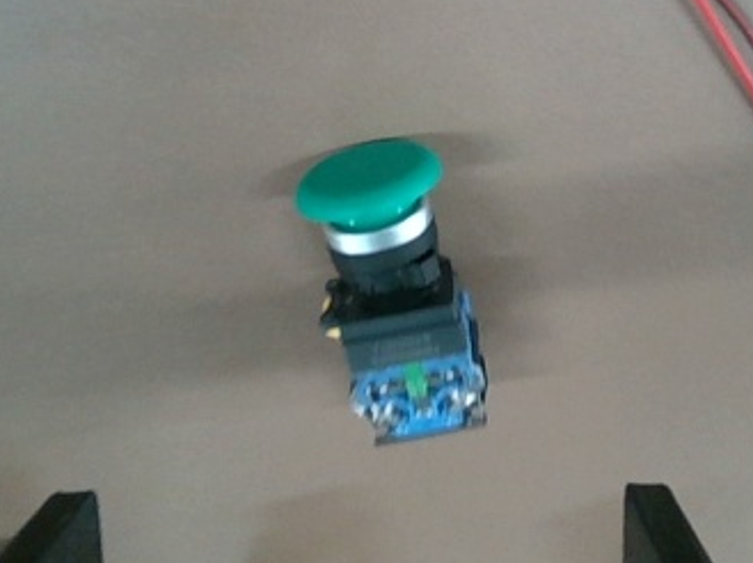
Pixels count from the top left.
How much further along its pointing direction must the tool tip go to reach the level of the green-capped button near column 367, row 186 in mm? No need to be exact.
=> approximately 67 mm
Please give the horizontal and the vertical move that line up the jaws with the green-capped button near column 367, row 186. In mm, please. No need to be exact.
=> 4 mm to the left / 53 mm up
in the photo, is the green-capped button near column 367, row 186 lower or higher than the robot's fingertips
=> higher
